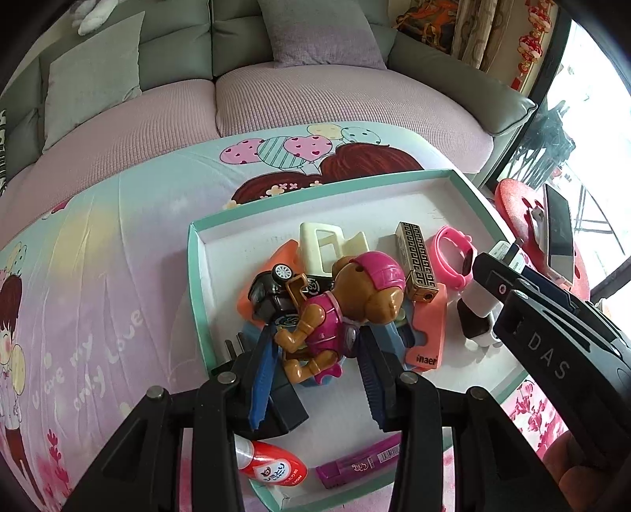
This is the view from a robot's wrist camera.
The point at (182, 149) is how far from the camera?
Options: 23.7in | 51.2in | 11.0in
11.0in
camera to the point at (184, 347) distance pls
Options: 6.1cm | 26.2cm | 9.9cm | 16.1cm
16.1cm
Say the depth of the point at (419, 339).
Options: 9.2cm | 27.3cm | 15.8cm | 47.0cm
15.8cm
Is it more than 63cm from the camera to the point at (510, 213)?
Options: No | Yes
No
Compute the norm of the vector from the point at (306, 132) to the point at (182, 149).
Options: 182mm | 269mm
182mm
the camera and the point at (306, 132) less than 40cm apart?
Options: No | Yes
Yes
